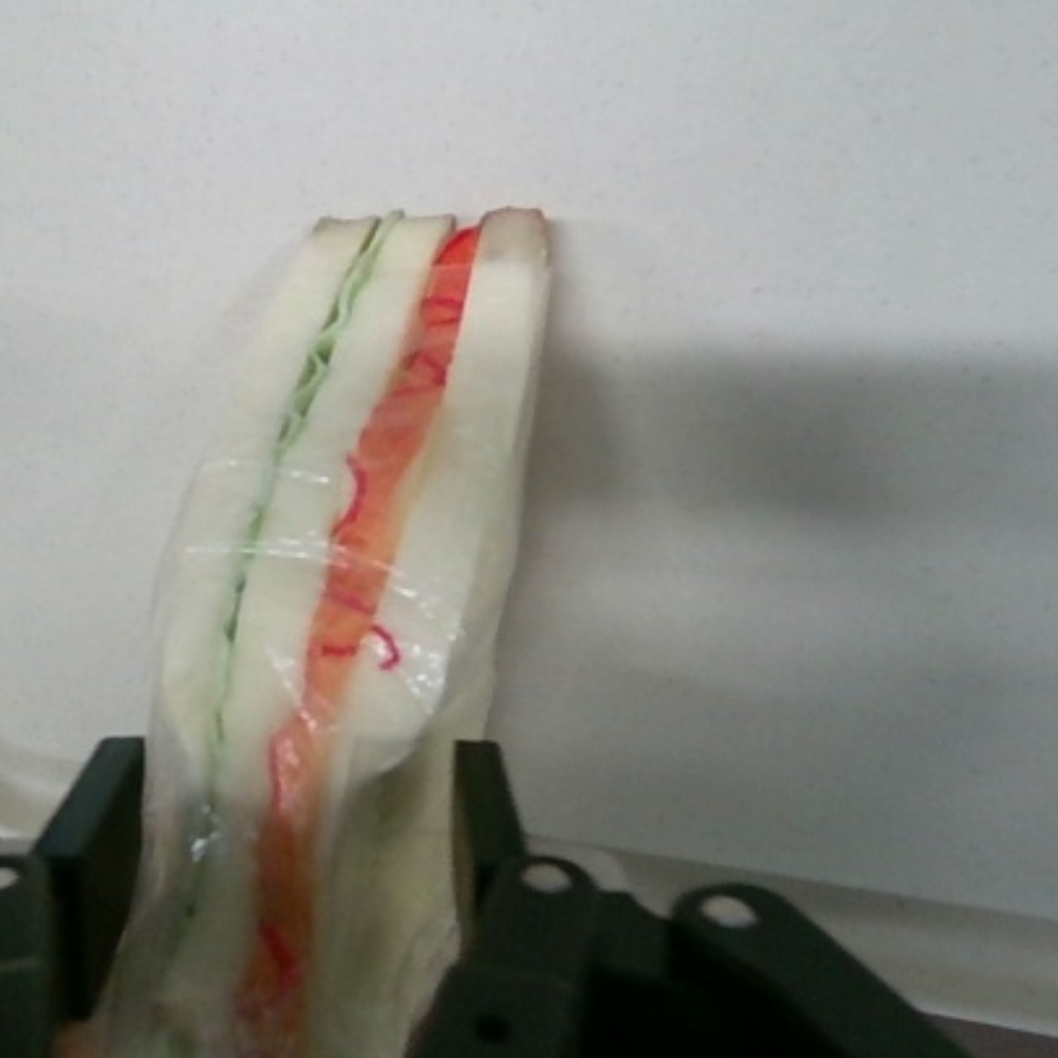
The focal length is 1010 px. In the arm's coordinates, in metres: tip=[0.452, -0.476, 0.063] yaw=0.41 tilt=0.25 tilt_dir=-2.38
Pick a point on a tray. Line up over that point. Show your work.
Tray: at (845, 113)
Going straight down, the gripper lands at: (304, 785)
Error right in the picture ≈ 0.083 m
Error up in the picture ≈ 0.106 m
Picture right, in the arm's axes = (cos(yaw), sin(yaw)) = (cos(0.41), sin(0.41)) = (0.917, 0.399)
Picture up, in the arm's axes = (-sin(yaw), cos(yaw)) = (-0.399, 0.917)
Move = error right * picture right + error up * picture up = 0.083 * (0.917, 0.399) + 0.106 * (-0.399, 0.917) = (0.034, 0.130) m
Target = tip + move = (0.452, -0.476) + (0.034, 0.130) = (0.486, -0.346) m
Length of the move = sqrt(0.034^2 + 0.130^2) = 0.134 m
Lined up already (within 0.02 m)? 0.134 >= 0.02, so no
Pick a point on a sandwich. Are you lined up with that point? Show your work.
Sandwich: at (376, 530)
Going straight down, the gripper lands at: (304, 785)
Error right in the picture ≈ 0.012 m
Error up in the picture ≈ 0.042 m
Picture right, in the arm's axes = (cos(yaw), sin(yaw)) = (cos(0.41), sin(0.41)) = (0.917, 0.399)
Picture up, in the arm's axes = (-sin(yaw), cos(yaw)) = (-0.399, 0.917)
Move = error right * picture right + error up * picture up = 0.012 * (0.917, 0.399) + 0.042 * (-0.399, 0.917) = (-0.006, 0.043) m
Target = tip + move = (0.452, -0.476) + (-0.006, 0.043) = (0.446, -0.433) m
Length of the move = sqrt((-0.006)^2 + 0.043^2) = 0.043 m
Lined up (within 0.02 m)? 0.043 >= 0.02, so no
